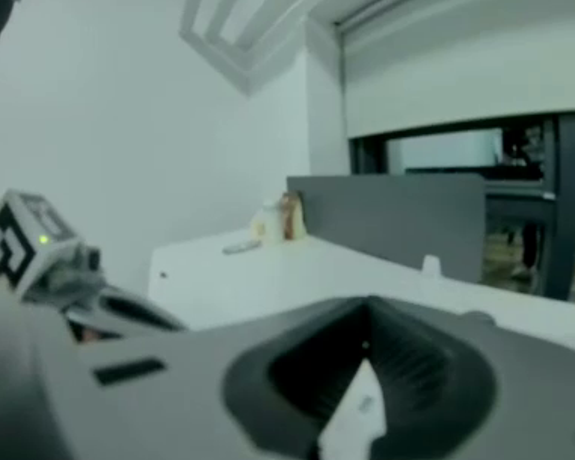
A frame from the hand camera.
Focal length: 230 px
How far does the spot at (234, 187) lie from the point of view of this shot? 65.3in
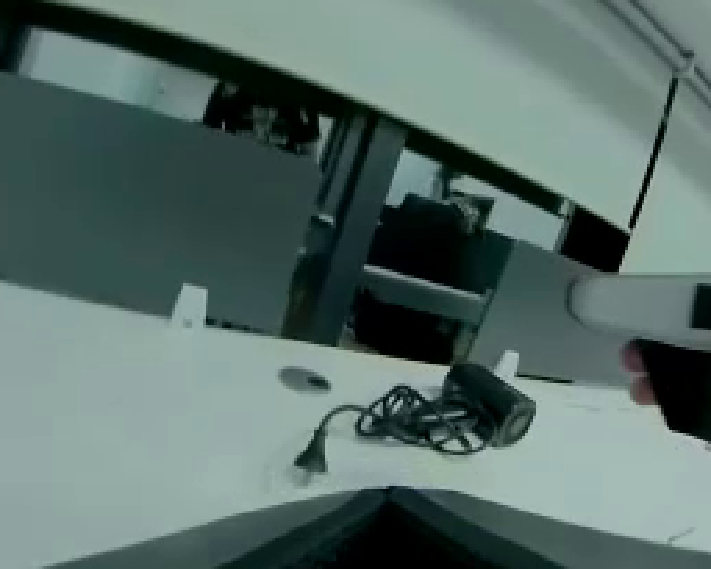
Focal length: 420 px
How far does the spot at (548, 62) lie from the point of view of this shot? 35.3in
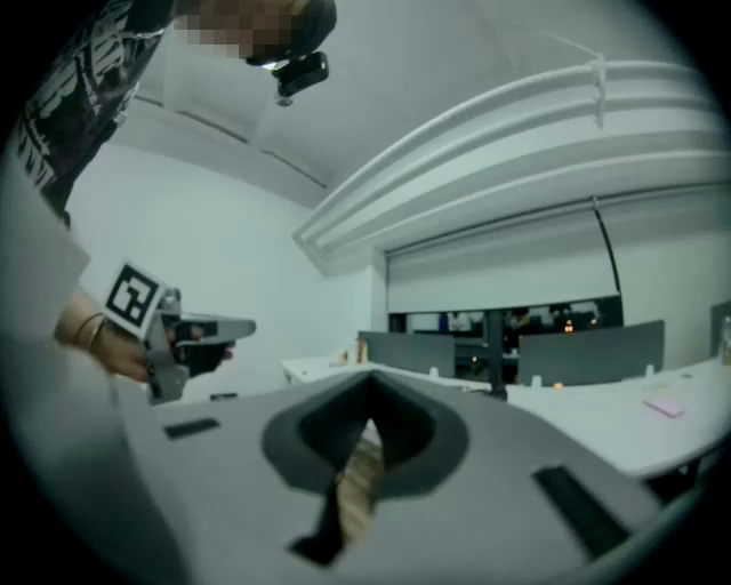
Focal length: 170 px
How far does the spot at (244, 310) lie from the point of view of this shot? 56.9in
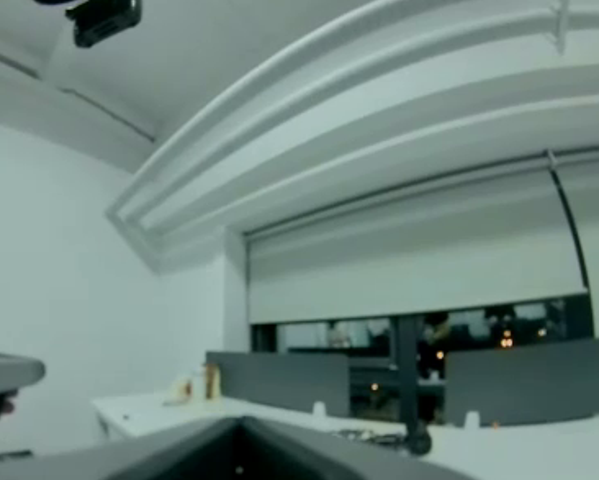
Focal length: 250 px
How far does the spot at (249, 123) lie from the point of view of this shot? 45.1in
